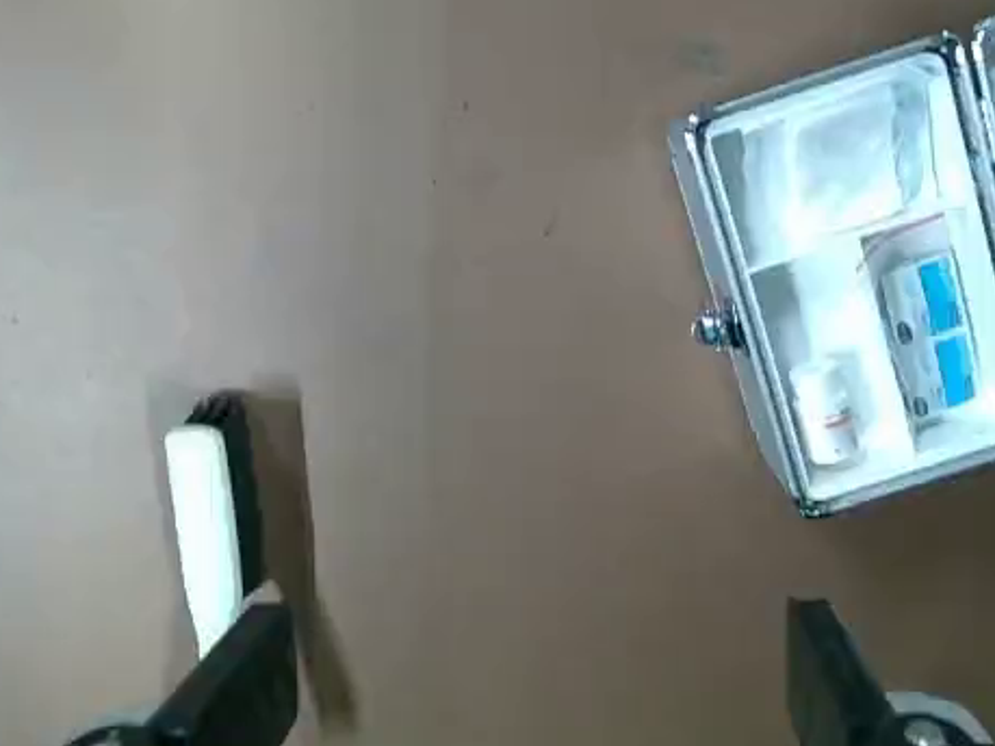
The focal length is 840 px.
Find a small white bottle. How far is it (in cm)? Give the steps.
Location: (816, 380)
Endpoints: (813, 363), (836, 462)
Span in the image = sqrt((836 - 813)**2 + (462 - 363)**2) = 102 px
Real span ~ 6.2 cm
Depth = focal length * real span / span in the image = 840 * 6.2 / 102 = 51.1 cm
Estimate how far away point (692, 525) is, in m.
0.628
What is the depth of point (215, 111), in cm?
56.6
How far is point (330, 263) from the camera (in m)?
0.587
